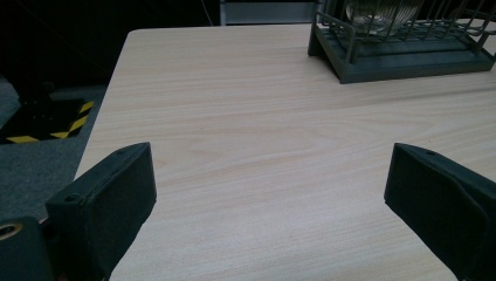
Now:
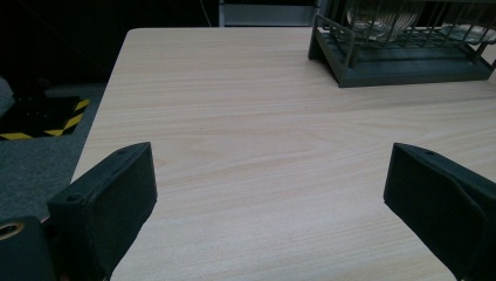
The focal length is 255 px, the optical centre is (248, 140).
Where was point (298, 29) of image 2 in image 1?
[299, 26]
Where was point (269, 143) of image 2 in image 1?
[269, 141]
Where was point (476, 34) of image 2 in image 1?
[477, 25]
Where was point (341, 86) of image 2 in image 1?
[342, 82]
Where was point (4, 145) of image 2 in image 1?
[11, 149]
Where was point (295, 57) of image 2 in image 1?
[295, 55]
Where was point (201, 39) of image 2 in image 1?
[201, 38]
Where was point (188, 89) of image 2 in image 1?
[188, 89]
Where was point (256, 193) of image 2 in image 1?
[256, 192]
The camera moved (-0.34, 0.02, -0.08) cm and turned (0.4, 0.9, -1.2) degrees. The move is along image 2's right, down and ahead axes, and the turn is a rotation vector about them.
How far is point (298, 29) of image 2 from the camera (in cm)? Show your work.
In image 1: (299, 26)
Lens distortion: small
Without the rotation = (299, 26) rotated by (-0.4, -0.9, 1.2) degrees = (297, 30)
Parallax in x = 297 − 298 = -1 px, too small to triangulate
Depth ≈ 50.3 cm
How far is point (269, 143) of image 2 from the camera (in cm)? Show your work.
In image 1: (269, 141)
Lens distortion: small
Without the rotation = (269, 141) rotated by (-0.4, -0.9, 1.2) degrees = (265, 143)
Parallax in x = 265 − 269 = -4 px, too small to triangulate
Depth ≈ 21.0 cm
